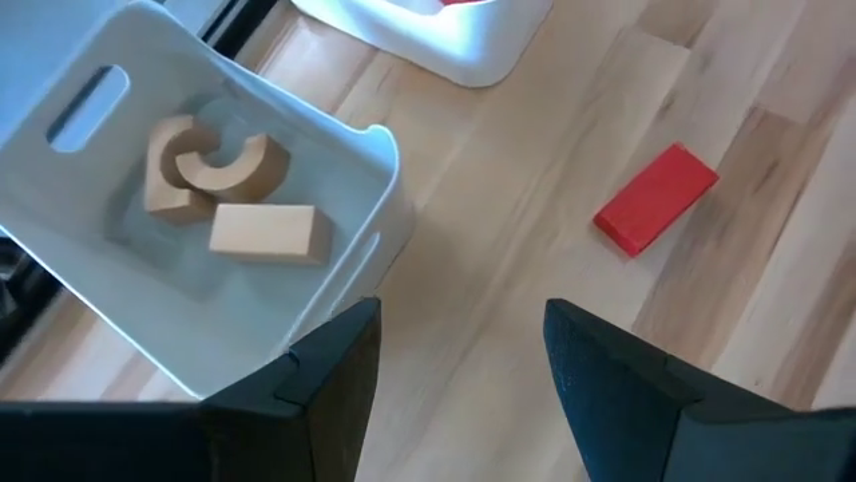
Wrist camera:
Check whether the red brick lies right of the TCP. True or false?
True
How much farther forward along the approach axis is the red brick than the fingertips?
0.132 metres forward.
